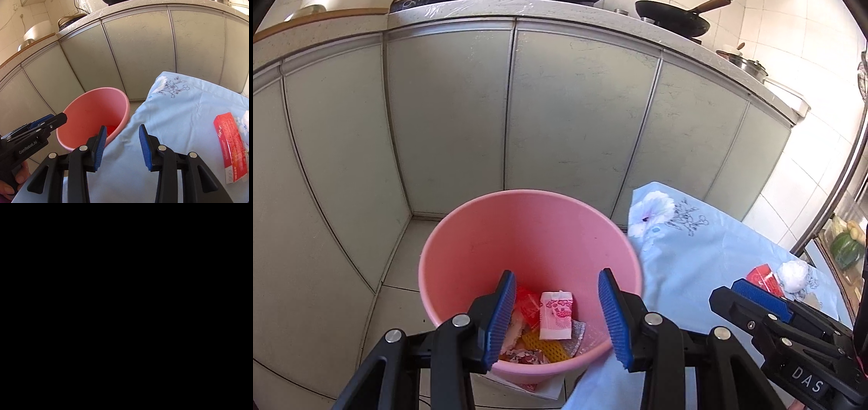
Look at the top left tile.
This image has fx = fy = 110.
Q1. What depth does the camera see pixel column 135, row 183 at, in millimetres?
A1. 135mm.

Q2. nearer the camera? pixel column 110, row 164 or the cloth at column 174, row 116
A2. Pixel column 110, row 164.

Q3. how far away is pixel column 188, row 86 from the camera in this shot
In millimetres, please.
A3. 238mm.

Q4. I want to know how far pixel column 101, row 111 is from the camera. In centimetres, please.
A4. 39.3cm.

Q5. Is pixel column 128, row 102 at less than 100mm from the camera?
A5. No.

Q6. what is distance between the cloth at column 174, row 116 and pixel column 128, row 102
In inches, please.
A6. 4.5in.

